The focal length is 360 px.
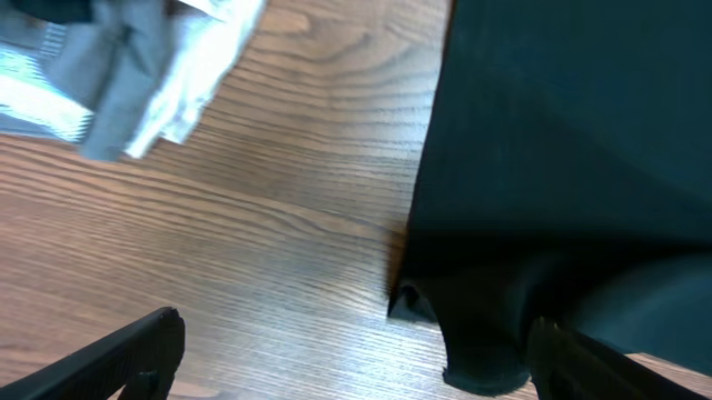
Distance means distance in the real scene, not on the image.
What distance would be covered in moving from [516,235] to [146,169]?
0.26 metres

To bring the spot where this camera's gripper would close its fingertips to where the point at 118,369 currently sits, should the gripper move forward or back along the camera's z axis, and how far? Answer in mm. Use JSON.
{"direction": "back", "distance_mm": 25}

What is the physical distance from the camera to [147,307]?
0.889 feet

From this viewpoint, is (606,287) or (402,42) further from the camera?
(606,287)

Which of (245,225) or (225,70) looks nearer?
(225,70)

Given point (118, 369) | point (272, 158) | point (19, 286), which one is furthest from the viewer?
point (19, 286)

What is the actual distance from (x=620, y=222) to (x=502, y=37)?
15.4 centimetres

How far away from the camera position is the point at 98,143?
0.671ft

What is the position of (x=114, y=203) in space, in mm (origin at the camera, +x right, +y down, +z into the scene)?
(-174, 2, 256)

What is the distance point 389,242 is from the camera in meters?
0.26

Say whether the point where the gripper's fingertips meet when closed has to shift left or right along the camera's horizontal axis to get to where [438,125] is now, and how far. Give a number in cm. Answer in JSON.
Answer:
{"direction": "right", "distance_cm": 5.5}

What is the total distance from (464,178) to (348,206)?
0.08m

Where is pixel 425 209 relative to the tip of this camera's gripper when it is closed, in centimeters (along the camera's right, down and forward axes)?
(4.8, -2.8, 15.8)

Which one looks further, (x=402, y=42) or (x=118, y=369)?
(x=402, y=42)

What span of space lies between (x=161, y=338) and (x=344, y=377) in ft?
0.73

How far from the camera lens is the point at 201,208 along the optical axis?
25.5cm

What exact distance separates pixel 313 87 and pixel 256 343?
19.5 cm

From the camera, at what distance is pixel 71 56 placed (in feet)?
0.57

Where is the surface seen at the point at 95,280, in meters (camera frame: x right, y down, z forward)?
(-0.196, 0.060, 0.267)

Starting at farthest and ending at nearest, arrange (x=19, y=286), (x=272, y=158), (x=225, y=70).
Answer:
(x=19, y=286)
(x=272, y=158)
(x=225, y=70)

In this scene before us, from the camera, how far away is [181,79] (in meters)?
0.22

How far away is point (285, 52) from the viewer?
0.770 feet

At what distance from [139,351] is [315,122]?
0.19m

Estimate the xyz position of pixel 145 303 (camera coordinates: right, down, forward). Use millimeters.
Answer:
(-160, 78, 270)

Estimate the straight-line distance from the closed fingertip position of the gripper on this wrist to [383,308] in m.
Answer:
0.18

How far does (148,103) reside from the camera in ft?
0.70

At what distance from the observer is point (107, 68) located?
18.6 cm
